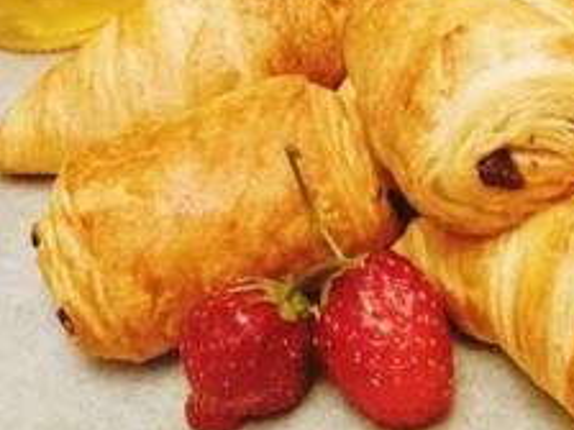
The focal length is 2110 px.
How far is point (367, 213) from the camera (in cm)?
50.8
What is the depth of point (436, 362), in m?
0.48
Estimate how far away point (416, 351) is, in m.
0.48
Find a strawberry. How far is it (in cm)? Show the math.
Pixel: (388, 341)
Edge pixels: (360, 262), (416, 428)
Span in pixels = sqrt((416 - 360)^2 + (428 - 262)^2) = 175 px
Actual span: about 4.0 cm
Distance from the camera = focal length * actual span / span in pixels = 2110 * 4.0 / 175 = 48.2 cm
